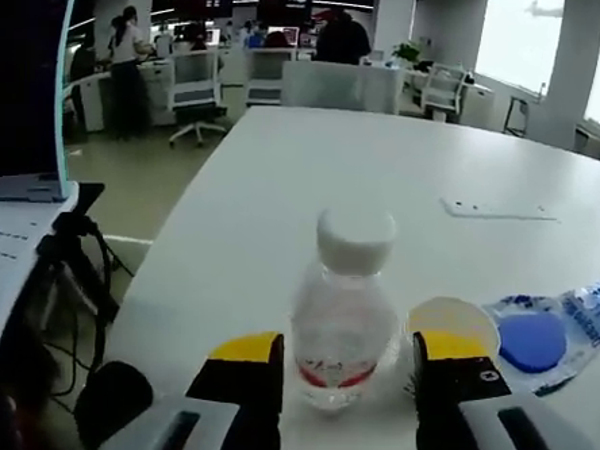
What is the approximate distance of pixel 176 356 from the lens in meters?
0.228

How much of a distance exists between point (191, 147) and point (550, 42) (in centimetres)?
412.5

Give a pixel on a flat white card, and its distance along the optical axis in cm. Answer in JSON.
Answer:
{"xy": [499, 210], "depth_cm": 43.2}

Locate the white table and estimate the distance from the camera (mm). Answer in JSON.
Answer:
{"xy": [354, 172], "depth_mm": 522}

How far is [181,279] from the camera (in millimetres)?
305

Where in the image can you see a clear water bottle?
(341, 327)

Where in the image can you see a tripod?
(77, 266)

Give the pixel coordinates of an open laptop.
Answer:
(10, 64)

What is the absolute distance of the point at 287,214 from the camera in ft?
1.347

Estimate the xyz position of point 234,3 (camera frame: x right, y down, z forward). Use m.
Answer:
(-0.965, -2.707, 2.716)

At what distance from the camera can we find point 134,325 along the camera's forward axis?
0.814 ft

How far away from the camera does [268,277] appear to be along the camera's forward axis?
0.313 m

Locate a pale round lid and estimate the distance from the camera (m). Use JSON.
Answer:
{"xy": [453, 318], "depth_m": 0.180}

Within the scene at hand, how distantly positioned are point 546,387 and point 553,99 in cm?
334.1

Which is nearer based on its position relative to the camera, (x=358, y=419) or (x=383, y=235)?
(x=383, y=235)

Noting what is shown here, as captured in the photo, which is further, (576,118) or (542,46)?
(542,46)

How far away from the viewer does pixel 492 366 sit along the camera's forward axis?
71 mm

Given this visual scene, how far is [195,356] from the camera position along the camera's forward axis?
23.1 centimetres

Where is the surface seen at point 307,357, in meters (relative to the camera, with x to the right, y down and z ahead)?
(0.002, 0.067, 0.135)

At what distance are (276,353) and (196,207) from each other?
1.184ft

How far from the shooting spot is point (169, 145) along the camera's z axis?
100.91 inches

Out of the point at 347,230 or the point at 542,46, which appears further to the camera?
the point at 542,46

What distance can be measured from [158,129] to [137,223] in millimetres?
1862
